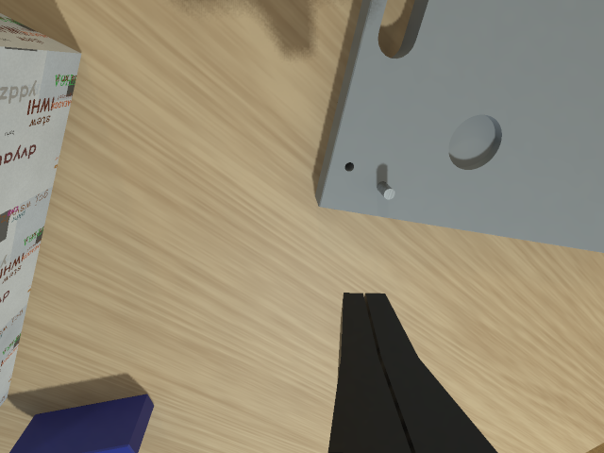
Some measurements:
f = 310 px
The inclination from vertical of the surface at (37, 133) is 0 degrees.
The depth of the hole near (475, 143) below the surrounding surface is 0.5 cm.
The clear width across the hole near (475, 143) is 2.4 cm.
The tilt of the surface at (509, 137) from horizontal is 0 degrees.
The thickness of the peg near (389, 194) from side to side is 0.5 cm.
